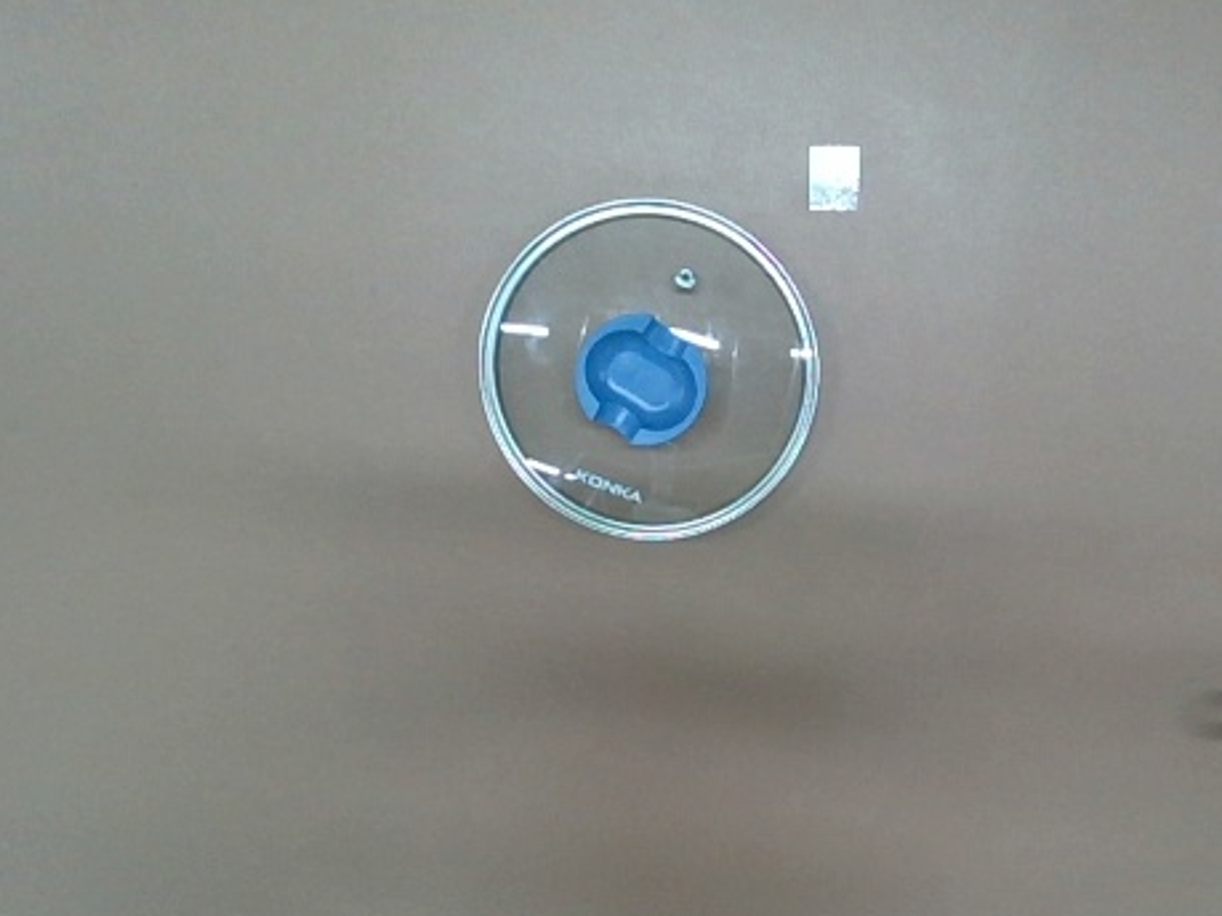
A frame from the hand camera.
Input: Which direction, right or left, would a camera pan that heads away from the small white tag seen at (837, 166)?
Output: left
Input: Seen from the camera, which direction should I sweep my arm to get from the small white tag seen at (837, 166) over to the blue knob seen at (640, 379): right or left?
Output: left
